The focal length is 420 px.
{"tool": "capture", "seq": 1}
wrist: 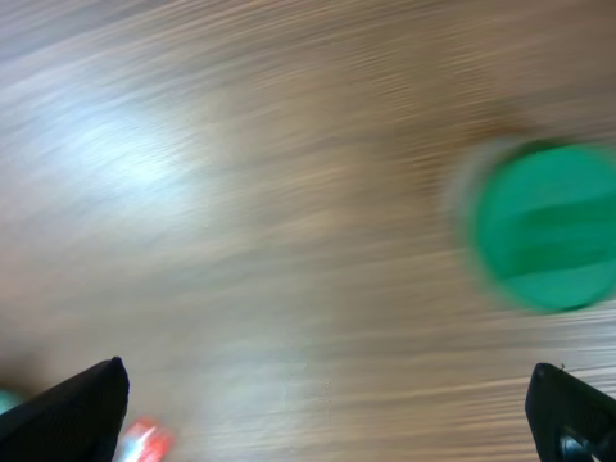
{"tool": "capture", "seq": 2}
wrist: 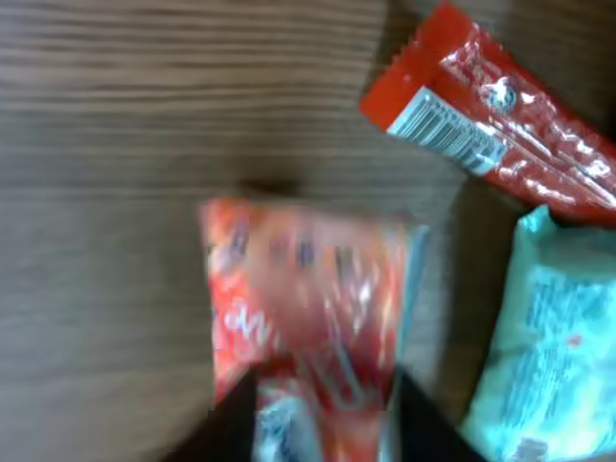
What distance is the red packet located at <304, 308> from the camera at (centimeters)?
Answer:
That's 8.6 cm.
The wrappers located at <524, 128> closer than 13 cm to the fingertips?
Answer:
Yes
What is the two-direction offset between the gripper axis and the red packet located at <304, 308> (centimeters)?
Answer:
Slide 0.4 cm left and 2.1 cm up.
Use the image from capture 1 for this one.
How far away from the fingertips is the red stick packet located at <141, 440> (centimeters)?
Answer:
I'd put it at 31.0 cm.
